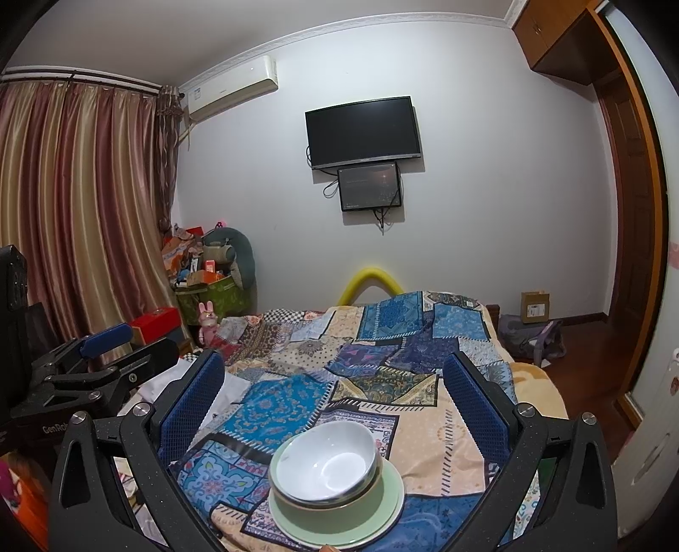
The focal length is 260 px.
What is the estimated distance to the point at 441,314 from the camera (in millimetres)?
895

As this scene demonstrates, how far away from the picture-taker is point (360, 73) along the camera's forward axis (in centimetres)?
144.0

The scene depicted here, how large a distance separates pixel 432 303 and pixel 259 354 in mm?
772

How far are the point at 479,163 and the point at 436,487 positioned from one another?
1793mm

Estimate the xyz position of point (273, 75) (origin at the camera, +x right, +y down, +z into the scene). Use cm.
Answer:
(-45.2, -159.2, 152.3)

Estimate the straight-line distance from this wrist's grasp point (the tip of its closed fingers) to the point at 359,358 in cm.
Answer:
63.2

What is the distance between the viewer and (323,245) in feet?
6.143

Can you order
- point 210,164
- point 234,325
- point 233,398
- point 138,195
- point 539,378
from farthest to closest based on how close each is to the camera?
point 210,164, point 138,195, point 234,325, point 233,398, point 539,378

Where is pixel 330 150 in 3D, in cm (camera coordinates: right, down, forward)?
(-1.2, -87.5, 160.1)

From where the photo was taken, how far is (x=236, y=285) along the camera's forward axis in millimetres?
1904

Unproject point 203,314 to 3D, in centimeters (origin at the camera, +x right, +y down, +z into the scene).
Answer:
(-64.0, 15.9, 119.5)

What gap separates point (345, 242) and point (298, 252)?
14.23 inches

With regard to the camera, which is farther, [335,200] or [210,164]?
[210,164]

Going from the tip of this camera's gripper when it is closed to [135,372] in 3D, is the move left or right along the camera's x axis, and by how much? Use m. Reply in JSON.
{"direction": "left", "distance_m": 0.112}

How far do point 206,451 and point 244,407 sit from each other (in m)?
0.157

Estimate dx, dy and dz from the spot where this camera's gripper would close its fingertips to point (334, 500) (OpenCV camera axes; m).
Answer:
(0.001, 0.220, 0.100)

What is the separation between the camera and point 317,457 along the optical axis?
0.337m

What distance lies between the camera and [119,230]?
141.0cm

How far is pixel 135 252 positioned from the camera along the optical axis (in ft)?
4.958

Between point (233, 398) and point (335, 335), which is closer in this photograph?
point (233, 398)

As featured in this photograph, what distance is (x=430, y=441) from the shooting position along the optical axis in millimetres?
377

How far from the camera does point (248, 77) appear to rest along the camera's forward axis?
1498mm

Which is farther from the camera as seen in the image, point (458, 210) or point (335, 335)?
point (458, 210)

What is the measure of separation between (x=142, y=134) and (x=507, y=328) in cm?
321.7

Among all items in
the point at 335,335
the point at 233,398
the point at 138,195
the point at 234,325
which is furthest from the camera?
the point at 138,195

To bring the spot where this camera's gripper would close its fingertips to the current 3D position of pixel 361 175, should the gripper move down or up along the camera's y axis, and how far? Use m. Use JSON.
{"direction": "up", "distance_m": 0.726}

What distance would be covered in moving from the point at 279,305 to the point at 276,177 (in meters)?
1.005
